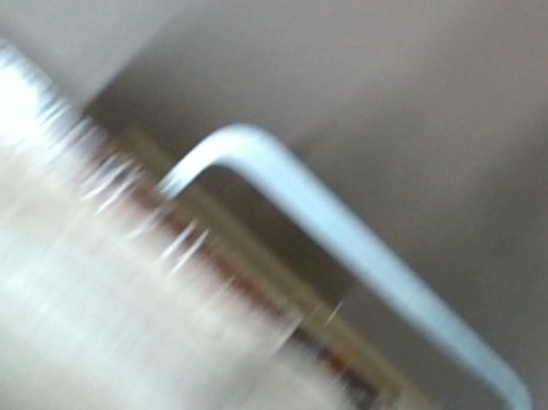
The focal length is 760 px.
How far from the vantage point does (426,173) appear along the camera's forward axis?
421mm

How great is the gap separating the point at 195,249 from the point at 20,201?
0.292 ft

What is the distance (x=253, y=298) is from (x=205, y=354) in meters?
0.071

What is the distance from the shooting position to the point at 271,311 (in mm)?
244

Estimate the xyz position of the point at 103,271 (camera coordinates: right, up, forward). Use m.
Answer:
(-0.063, -0.025, 0.298)

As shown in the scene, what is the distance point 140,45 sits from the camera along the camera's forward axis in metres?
0.411

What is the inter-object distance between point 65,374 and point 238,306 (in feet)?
0.323

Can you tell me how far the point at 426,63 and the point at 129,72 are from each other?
160 mm

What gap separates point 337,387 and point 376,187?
0.188m

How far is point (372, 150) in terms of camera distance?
1.374 ft

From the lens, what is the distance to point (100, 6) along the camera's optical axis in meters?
0.408

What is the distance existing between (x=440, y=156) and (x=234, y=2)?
14.0 cm

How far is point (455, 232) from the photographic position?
425mm

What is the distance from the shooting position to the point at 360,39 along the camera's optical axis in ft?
1.349

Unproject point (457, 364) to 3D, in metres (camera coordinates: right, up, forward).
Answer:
(0.108, -0.094, 0.435)

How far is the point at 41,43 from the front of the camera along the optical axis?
0.410m

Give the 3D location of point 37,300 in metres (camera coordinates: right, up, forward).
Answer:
(-0.087, -0.036, 0.299)

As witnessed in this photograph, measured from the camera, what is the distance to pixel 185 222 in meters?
0.240
